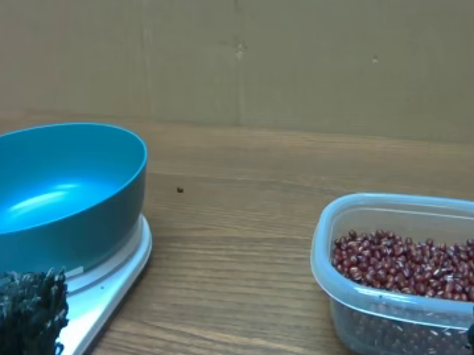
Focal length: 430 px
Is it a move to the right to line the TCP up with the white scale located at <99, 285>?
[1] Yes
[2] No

2

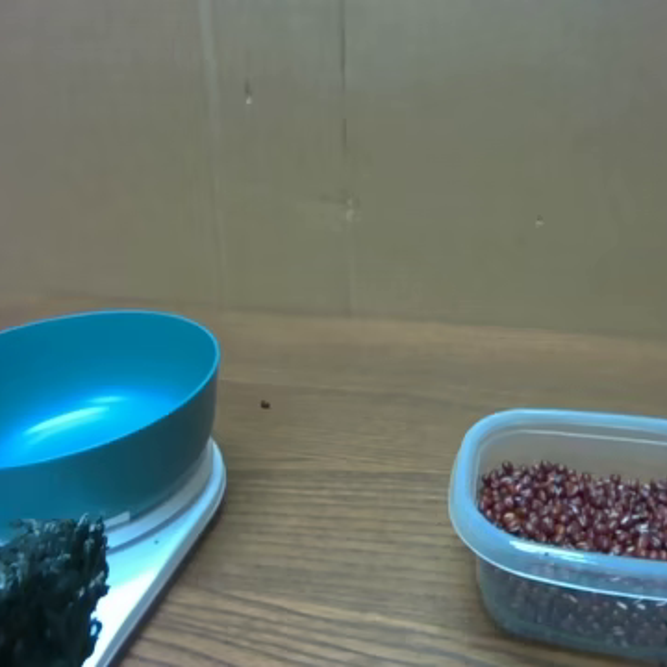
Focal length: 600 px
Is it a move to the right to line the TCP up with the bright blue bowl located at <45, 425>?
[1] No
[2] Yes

1

